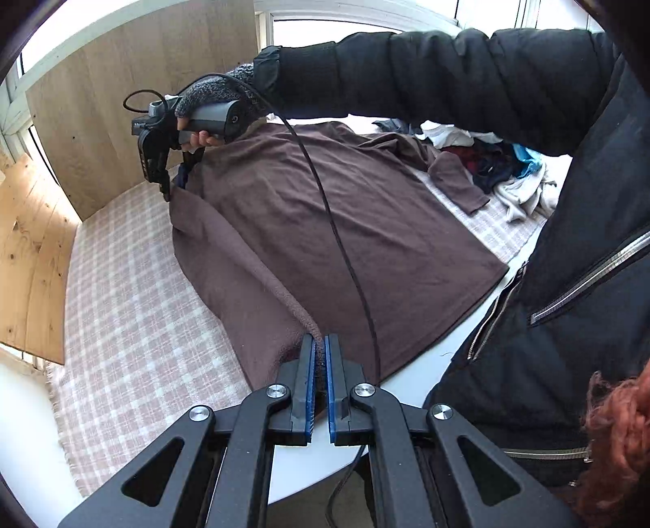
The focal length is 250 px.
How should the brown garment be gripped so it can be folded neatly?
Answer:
Pinch it by its edges or corners and keep the fabric smooth as you move it.
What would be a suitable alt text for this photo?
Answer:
A person in a black jacket uses a hand-held gripper to handle a brown garment on a table.
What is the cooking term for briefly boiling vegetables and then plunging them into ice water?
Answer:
Blanching
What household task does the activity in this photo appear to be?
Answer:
Folding laundry
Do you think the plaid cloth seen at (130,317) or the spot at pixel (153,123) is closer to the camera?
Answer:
The spot at pixel (153,123).
